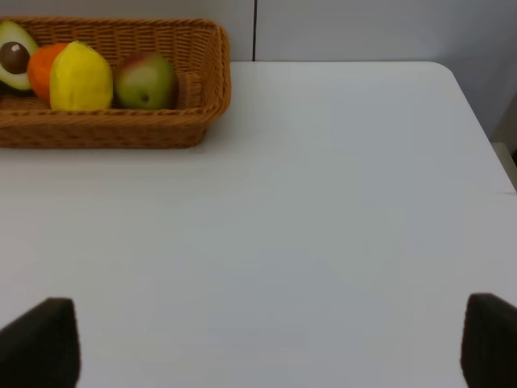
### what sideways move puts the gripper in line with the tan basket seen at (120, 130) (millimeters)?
Left: 150 millimeters

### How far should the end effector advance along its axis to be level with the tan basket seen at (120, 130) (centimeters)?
Roughly 41.0 centimeters

